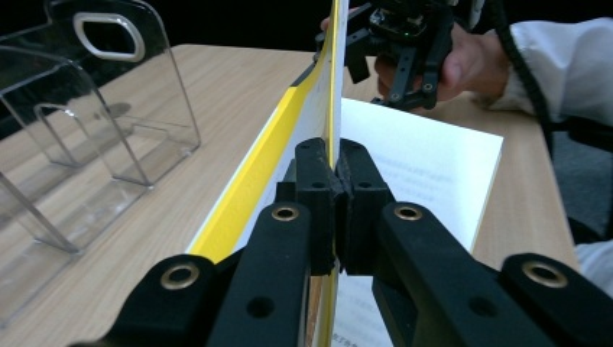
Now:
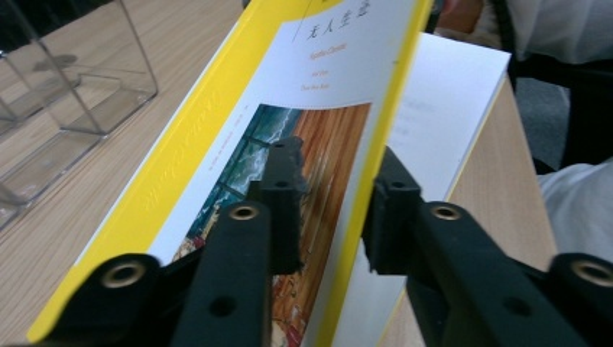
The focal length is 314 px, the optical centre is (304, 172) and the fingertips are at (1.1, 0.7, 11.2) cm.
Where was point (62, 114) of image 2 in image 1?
[114, 163]
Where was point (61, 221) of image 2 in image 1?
[106, 272]
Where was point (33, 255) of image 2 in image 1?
[81, 304]
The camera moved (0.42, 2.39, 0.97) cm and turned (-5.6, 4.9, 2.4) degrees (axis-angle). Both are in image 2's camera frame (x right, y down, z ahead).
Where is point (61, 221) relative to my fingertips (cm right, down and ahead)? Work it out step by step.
Same point in image 1: (106, 272)
Lens distortion: small
Corrected for the turn = (106, 272) rotated by (5.6, -4.9, -2.4) degrees = (77, 253)
Disparity in y = 253 - 221 = 32 px
Pixels from centre = 253 - 172 = 81 px
Depth = (focal length * move down - pixels from centre * move ahead) / disparity = (314 * 2.39 - 81 * 0.97) / 32 = (750.46 - 78.57) / 32 = 671.89 / 32 = 21.0 cm
Right of the camera ~ -16.5 cm
Down from the camera ~ 3.3 cm
Offset = (right, down, depth) - fingertips = (-16.5, 3.3, 21.0) - (1.1, 0.7, 11.2) = (-17.6, 2.6, 9.8) cm
Between the fingers? no
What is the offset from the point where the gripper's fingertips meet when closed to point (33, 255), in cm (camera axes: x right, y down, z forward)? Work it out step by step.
Same point in image 1: (81, 304)
Lens distortion: small
Corrected for the turn = (81, 304) rotated by (5.6, -4.9, -2.4) degrees = (53, 286)
Disparity in y = 286 - 255 = 31 px
Pixels from centre = 286 - 172 = 114 px
Depth = (focal length * move down - pixels from centre * move ahead) / disparity = (314 * 2.39 - 114 * 0.97) / 31 = (750.46 - 110.58) / 31 = 639.88 / 31 = 20.6 cm
Right of the camera ~ -18.0 cm
Down from the camera ~ 5.5 cm
Offset = (right, down, depth) - fingertips = (-18.0, 5.5, 20.6) - (1.1, 0.7, 11.2) = (-19.1, 4.8, 9.4) cm
Between the fingers? no
